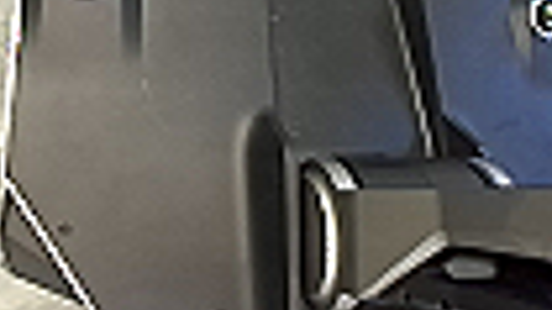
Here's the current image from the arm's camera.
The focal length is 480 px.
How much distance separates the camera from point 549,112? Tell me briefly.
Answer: Looks like 573 millimetres.
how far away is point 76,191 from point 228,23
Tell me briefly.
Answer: approx 207 millimetres
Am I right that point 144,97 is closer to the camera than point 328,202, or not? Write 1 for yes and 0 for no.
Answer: 0
